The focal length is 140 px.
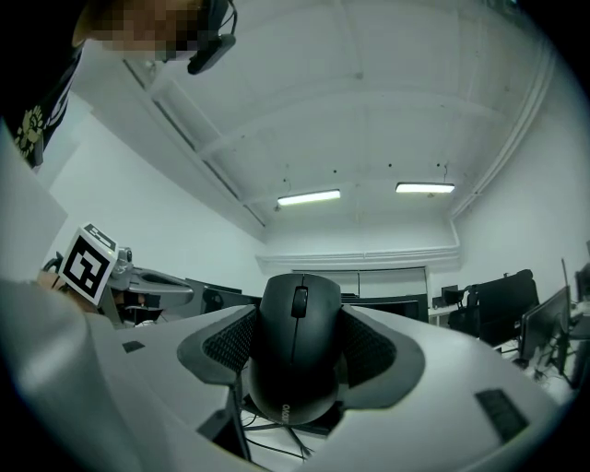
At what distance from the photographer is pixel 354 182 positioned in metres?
2.58

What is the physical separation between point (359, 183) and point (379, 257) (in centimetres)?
169.9

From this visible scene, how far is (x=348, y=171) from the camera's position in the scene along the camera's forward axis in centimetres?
257.7

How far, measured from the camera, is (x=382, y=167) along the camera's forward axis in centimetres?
234.5

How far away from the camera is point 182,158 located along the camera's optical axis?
1.86m

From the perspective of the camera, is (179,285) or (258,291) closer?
(179,285)

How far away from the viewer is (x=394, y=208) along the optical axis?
10.526 feet

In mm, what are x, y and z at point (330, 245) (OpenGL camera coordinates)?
(853, -230, -3595)

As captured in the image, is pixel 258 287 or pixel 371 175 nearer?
pixel 371 175

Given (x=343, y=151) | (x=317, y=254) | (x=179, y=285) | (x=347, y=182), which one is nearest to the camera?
(x=179, y=285)

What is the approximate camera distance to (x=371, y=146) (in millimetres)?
2016

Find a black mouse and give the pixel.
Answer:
(298,355)

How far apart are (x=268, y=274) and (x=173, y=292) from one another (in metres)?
4.08

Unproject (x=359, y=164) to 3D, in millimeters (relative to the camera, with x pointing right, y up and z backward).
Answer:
(1185, 1407, -2401)

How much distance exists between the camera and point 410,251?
104.45 inches

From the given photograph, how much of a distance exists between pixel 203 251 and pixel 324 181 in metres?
2.81

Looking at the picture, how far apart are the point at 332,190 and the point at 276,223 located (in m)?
2.45

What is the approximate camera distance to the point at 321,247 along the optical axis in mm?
3663
